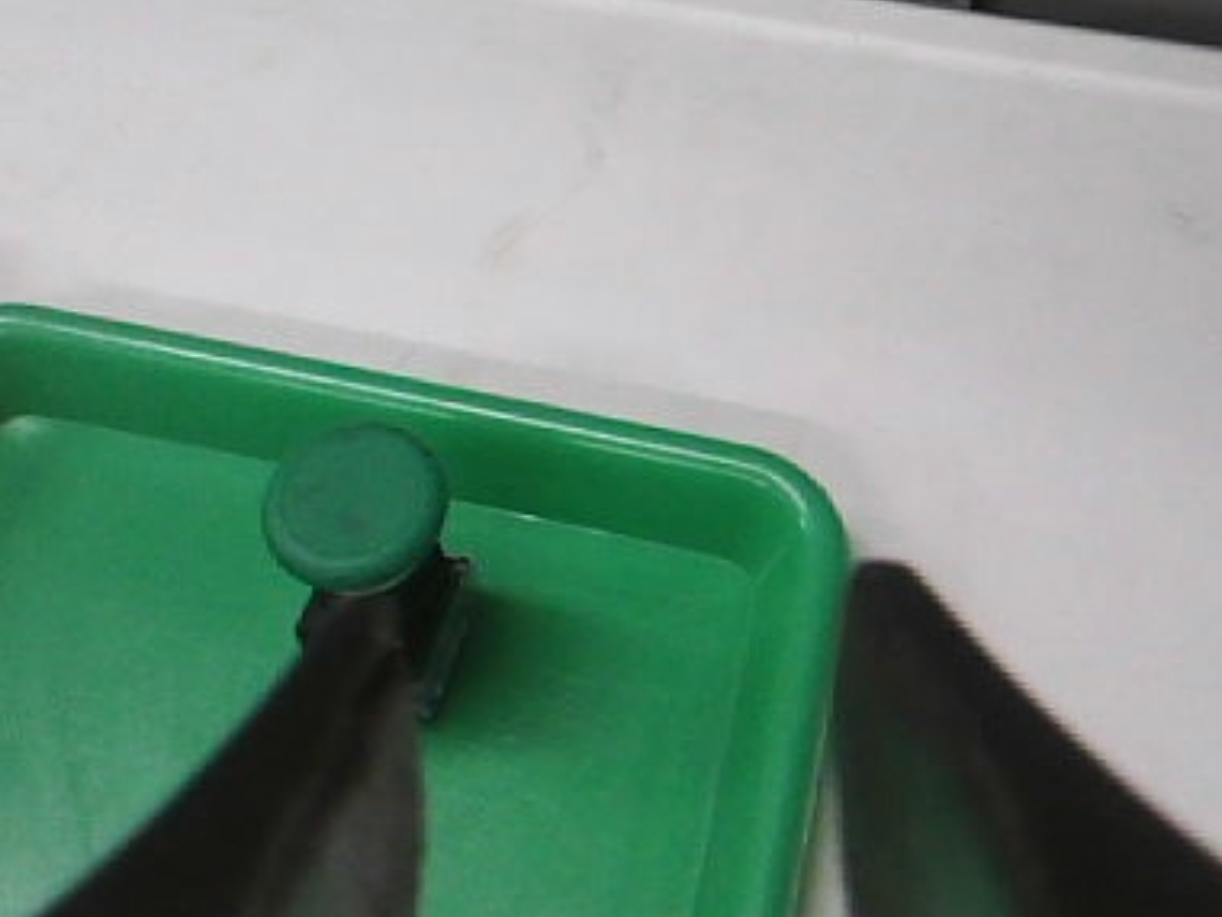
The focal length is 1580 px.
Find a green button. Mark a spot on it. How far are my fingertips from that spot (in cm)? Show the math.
Where the fingertips would meet: at (648, 700), depth ≈ 11.7 cm
Green button: at (355, 503), depth ≈ 32.6 cm
Forward = object depth − fingertip depth = 32.6 − 11.7 = 20.9 cm
Right of the fingertips ≈ -5.5 cm
Down from the fingertips ≈ 1.7 cm
Distance = √(forward² + right² + down²) = √(20.9² + (-5.5)² + 1.7²) = 21.7 cm
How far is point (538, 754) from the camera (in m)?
0.375
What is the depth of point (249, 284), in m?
0.457
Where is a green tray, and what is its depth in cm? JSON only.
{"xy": [33, 609], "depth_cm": 39.9}
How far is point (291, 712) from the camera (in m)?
0.093
